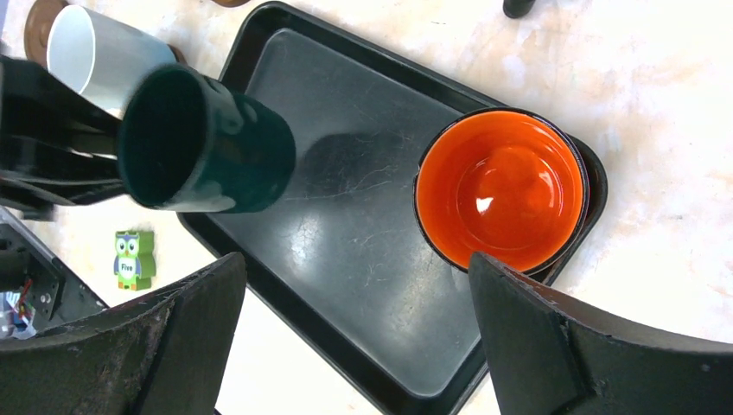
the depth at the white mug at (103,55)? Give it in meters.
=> 0.342
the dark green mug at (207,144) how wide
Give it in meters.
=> 0.080
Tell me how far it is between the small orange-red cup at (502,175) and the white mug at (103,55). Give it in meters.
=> 0.369
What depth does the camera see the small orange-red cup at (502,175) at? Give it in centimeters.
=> 26.5
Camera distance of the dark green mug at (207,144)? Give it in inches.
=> 8.4
